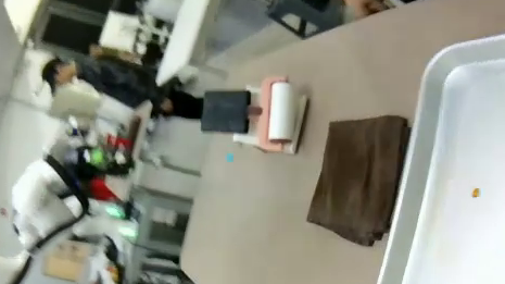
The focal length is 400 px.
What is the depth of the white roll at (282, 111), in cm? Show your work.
Physical size ≈ 10.4 cm
Opposite edges: (280, 142), (285, 82)
Size in pixels = √((285 − 280)² + (142 − 82)²) = 60 px
Depth = focal length × physical size ÷ size in pixels = 400 × 10.4 ÷ 60 = 69.3 cm
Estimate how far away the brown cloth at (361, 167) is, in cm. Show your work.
Physical size ≈ 16.7 cm
Opposite edges: (344, 238), (373, 119)
Size in pixels = √((373 − 344)² + (238 − 119)²) = 122 px
Depth = focal length × physical size ÷ size in pixels = 400 × 16.7 ÷ 122 = 54.8 cm
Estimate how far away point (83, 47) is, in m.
5.577
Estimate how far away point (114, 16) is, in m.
4.639
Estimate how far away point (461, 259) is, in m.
0.362
